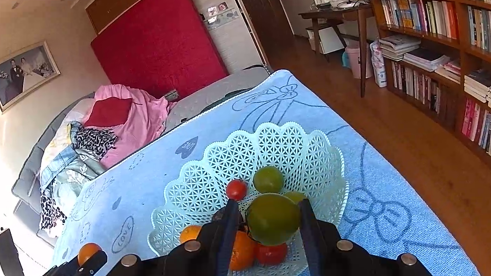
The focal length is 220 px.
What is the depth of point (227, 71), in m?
3.125
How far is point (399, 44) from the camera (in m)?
1.164
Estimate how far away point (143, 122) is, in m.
1.634
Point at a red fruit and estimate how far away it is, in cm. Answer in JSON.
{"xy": [268, 256], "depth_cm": 17.0}
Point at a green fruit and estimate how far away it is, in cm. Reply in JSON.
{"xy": [272, 216], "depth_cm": 10.8}
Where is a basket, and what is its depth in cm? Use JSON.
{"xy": [313, 166], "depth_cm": 23.3}
